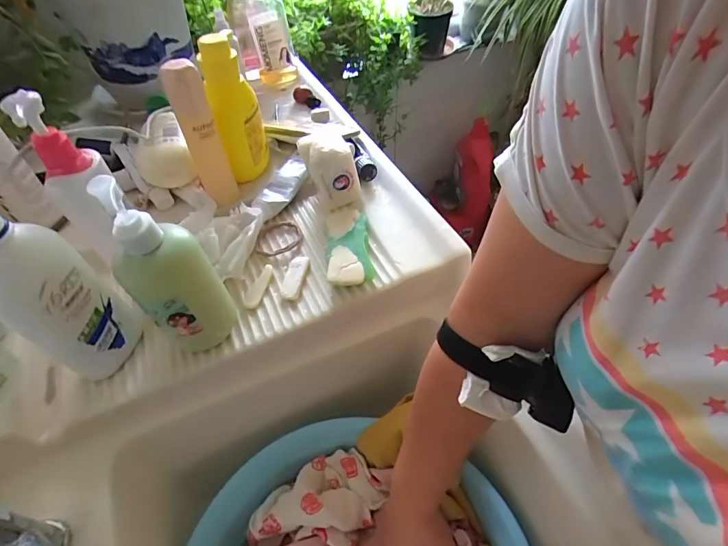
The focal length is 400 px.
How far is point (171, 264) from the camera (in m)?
0.322
